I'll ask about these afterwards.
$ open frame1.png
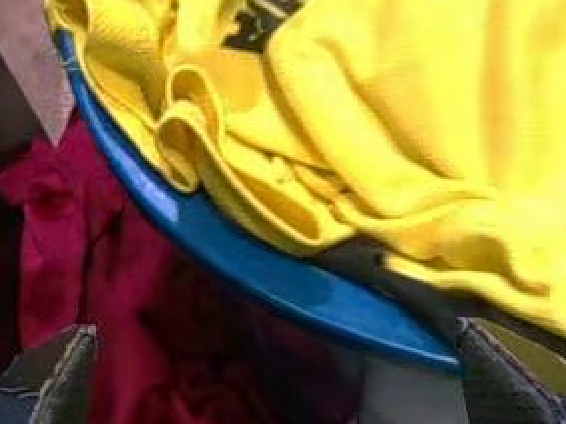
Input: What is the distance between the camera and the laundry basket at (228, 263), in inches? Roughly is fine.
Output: approx. 9 in
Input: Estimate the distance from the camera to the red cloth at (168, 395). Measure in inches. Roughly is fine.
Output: approx. 17 in
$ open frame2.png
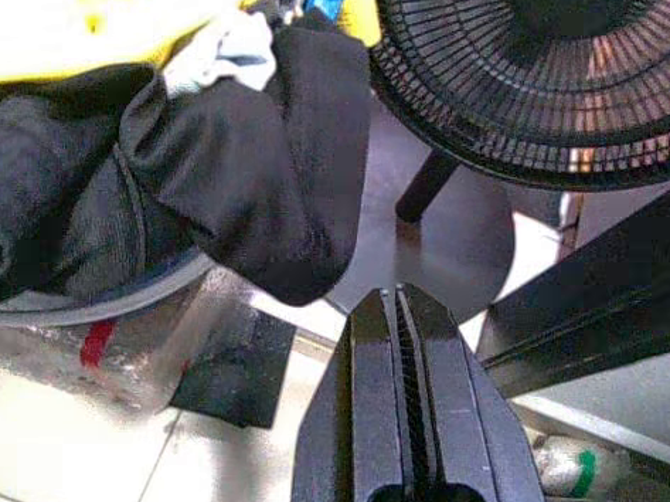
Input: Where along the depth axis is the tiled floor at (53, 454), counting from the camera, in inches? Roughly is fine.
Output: approx. 25 in
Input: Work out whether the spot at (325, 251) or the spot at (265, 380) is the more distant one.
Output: the spot at (265, 380)
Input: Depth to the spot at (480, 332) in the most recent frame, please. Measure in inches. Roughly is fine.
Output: approx. 32 in
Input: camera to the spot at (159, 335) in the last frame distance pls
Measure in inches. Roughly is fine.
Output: approx. 20 in
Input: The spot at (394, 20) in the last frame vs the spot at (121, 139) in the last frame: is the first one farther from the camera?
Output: yes
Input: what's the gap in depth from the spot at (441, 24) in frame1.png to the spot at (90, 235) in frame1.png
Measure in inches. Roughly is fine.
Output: approx. 9 in
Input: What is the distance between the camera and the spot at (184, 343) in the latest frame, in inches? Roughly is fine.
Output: approx. 23 in
